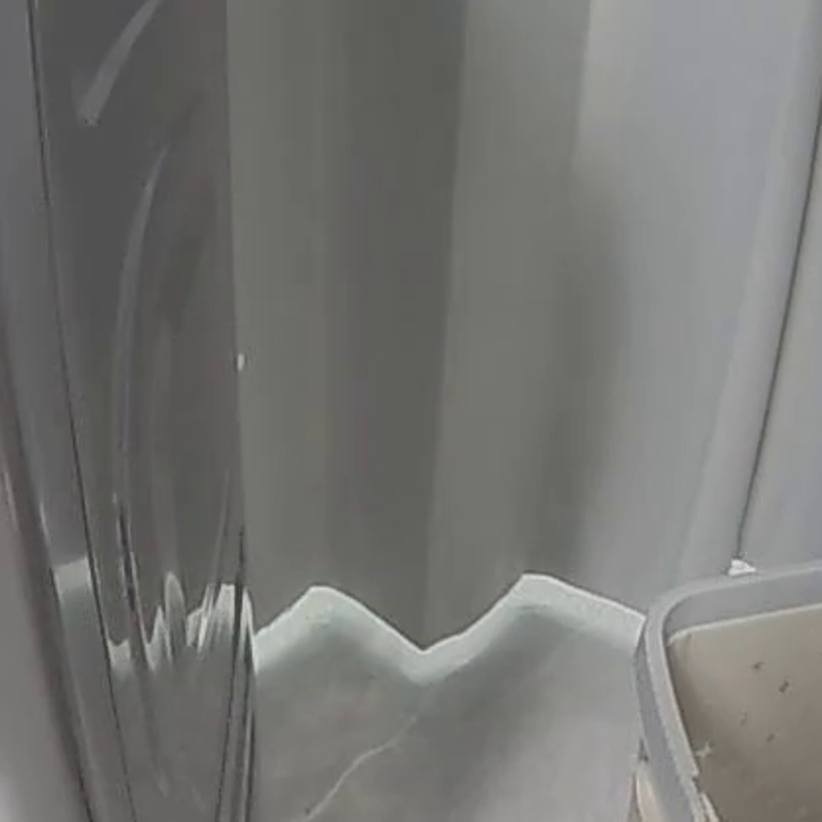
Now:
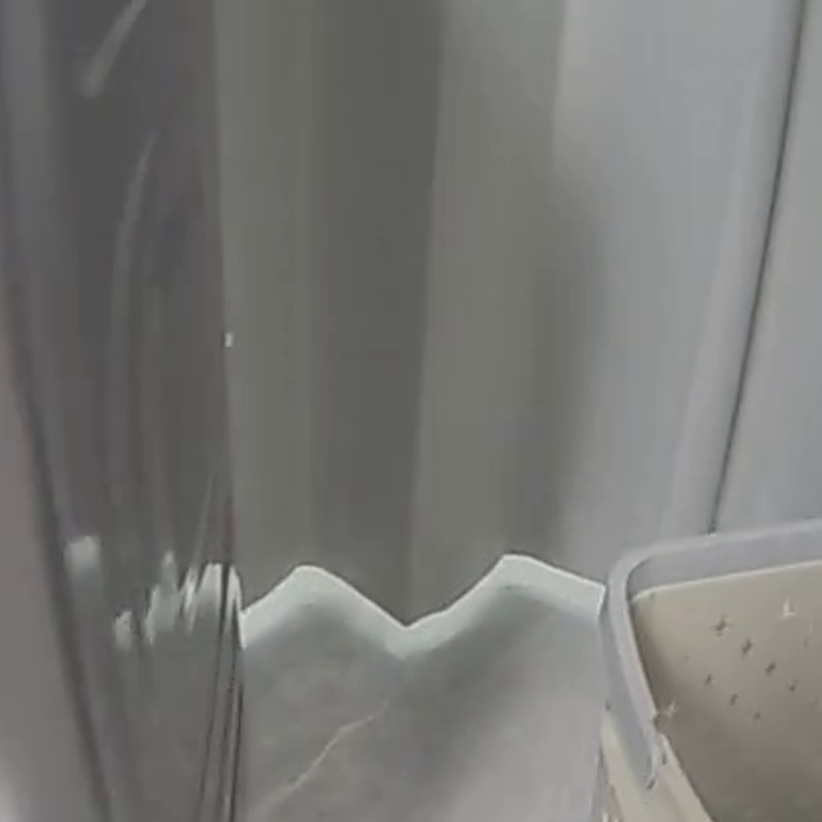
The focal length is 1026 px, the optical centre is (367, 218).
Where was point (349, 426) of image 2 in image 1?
[366, 446]
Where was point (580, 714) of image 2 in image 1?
[604, 745]
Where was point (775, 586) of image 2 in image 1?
[815, 623]
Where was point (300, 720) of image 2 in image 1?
[314, 749]
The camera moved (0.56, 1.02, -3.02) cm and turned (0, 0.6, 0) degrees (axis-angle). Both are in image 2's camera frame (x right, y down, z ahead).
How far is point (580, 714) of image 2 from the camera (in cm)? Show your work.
Match in image 1: (604, 745)
Lens distortion: too large to triangulate
Depth by eye ≈ 83.5 cm
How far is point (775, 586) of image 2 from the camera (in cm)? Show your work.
Match in image 1: (815, 623)
Lens distortion: too large to triangulate
Depth by eye ≈ 52.8 cm
